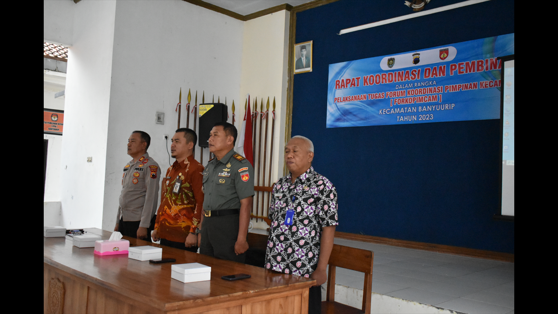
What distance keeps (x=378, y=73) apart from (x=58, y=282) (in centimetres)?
449

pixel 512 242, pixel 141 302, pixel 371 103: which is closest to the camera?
pixel 141 302

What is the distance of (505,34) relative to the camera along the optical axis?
4512mm

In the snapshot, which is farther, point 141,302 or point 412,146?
point 412,146

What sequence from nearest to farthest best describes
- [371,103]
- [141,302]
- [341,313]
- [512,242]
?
1. [141,302]
2. [341,313]
3. [512,242]
4. [371,103]

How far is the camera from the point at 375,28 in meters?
5.62

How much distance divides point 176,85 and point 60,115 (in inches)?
228

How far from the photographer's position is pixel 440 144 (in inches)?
194

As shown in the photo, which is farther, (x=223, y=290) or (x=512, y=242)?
(x=512, y=242)

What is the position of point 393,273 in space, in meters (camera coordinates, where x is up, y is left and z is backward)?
(-1.02, -1.00, -3.65)

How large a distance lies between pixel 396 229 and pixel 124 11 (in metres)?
4.64

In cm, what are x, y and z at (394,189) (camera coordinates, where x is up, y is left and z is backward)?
(-42, -147, -531)

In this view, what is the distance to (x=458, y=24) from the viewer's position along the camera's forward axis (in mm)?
4891

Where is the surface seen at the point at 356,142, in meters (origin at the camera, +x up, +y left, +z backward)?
(0.19, -1.06, -5.69)

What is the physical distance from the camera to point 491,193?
14.8 ft

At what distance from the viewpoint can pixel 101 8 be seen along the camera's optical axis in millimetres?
5848

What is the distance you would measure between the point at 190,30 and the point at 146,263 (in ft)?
16.9

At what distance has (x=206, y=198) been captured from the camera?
2.88 m

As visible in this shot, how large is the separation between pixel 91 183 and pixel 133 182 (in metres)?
2.46

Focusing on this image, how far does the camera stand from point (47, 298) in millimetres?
2275

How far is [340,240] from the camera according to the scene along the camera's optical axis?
5.59 m

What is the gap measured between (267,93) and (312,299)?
4.77m

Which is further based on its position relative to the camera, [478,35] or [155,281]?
[478,35]
